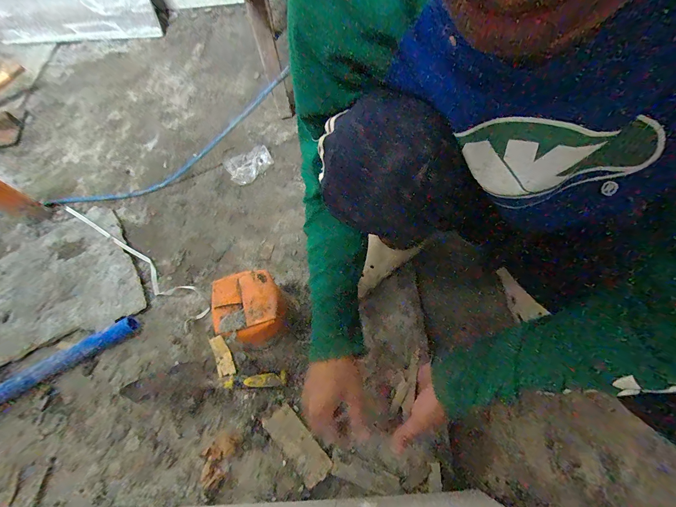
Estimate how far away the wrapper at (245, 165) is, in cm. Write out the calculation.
Edges: (230, 179), (273, 159)
True span ≈ 12.3 cm
Span in pixels = √((273 − 230)² + (179 − 159)²) = 47 px
Focal length ≈ 300 px
Depth = focal length × true span / span in pixels = 300 × 12.3 / 47 = 78.5 cm
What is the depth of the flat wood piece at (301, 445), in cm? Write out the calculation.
Edges: (273, 411), (323, 480)
True span ≈ 13.8 cm
Span in pixels = √((323 − 273)² + (480 − 411)²) = 85 px
Depth = focal length × true span / span in pixels = 300 × 13.8 / 85 = 48.7 cm
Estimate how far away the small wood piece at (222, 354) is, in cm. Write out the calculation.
Edges: (217, 335), (228, 376)
True span ≈ 7.7 cm
Span in pixels = √((228 − 217)² + (376 − 335)²) = 42 px
Depth = focal length × true span / span in pixels = 300 × 7.7 / 42 = 55.0 cm
